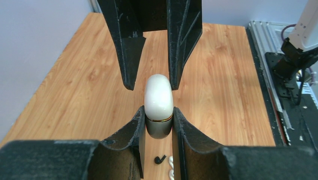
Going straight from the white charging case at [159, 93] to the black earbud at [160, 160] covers 31 cm.
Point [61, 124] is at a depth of 44 cm.
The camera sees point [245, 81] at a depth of 54 cm.
